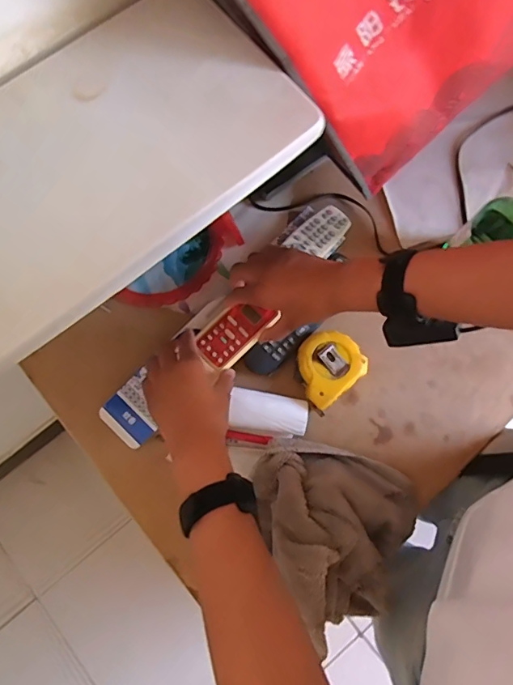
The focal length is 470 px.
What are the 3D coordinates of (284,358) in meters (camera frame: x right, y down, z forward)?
(0.034, 0.019, 0.565)

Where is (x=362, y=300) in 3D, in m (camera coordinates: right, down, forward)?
(0.101, -0.040, 0.446)

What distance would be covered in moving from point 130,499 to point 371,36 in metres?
0.53

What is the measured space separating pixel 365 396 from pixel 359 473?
9.6 cm

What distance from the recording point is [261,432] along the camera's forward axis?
1.803ft

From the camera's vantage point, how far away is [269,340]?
0.56 metres

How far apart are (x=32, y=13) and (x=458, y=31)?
0.38m

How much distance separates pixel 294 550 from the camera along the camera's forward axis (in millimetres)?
448

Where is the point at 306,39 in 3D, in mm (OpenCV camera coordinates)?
(41, -247, 382)

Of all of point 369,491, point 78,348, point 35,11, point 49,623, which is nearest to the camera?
point 35,11

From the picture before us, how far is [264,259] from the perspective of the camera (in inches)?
20.41

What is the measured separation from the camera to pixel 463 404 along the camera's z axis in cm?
57.4

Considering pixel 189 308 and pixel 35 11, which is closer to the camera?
pixel 35 11

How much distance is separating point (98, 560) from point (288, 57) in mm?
1388

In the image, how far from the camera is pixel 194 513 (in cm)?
39.0

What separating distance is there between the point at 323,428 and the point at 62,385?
311mm

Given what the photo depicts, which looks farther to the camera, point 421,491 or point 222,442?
point 421,491

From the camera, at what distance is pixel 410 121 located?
0.50 metres

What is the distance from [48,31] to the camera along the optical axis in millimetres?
393

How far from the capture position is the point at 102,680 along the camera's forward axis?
1.20m

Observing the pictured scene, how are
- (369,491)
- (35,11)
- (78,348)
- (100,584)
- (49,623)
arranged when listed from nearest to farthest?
(35,11), (369,491), (78,348), (49,623), (100,584)

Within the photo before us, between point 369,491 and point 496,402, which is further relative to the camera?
point 496,402

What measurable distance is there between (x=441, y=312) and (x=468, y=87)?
0.27 metres
